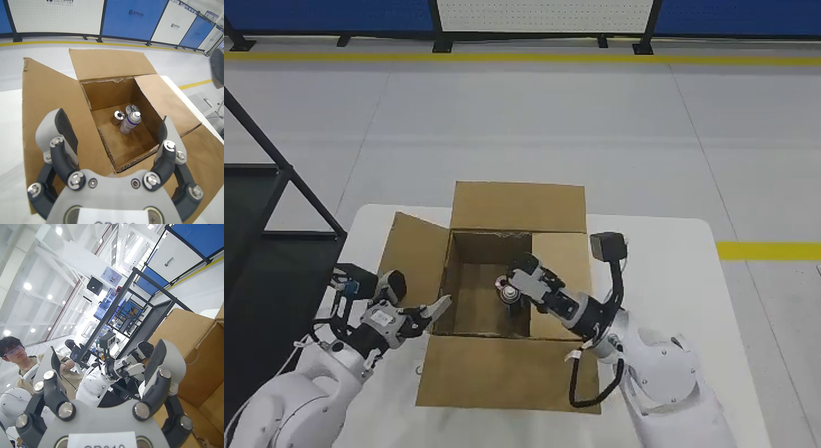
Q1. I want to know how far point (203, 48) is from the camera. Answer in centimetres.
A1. Depth: 428 centimetres.

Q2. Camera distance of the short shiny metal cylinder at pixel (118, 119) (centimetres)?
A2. I'd say 36 centimetres.

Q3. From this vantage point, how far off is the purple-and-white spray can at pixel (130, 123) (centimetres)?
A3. 32 centimetres from the camera.

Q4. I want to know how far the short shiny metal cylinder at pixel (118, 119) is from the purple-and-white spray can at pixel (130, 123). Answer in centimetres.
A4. Around 6 centimetres.

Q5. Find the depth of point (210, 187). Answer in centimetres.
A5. Close to 18 centimetres.

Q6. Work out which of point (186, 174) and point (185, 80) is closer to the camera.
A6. The nearer one is point (186, 174).

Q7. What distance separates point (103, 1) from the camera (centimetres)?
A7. About 170 centimetres.

